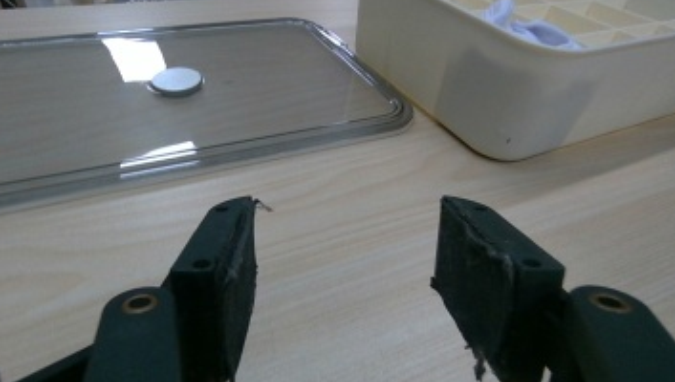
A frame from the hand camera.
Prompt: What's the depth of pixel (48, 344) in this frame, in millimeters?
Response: 142mm.

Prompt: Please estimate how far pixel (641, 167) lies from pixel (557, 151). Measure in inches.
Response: 2.3in.

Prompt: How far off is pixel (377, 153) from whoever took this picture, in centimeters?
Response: 26.1cm.

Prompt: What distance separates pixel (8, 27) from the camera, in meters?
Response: 0.334m.

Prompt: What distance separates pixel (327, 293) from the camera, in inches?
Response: 7.0in.

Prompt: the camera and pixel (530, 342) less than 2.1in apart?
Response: Nope.

